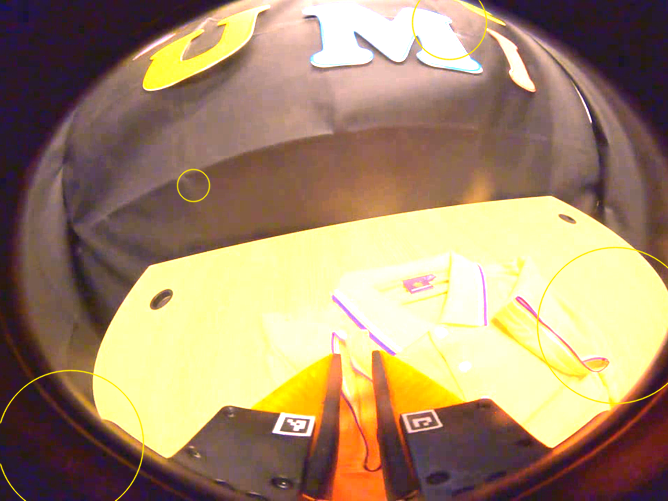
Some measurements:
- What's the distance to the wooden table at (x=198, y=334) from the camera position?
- about 21.7 cm
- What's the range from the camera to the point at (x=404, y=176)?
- about 40.4 cm
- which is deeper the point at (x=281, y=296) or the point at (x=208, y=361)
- the point at (x=281, y=296)
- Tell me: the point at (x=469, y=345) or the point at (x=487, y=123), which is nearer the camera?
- the point at (x=469, y=345)
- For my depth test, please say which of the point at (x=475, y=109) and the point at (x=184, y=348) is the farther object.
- the point at (x=475, y=109)
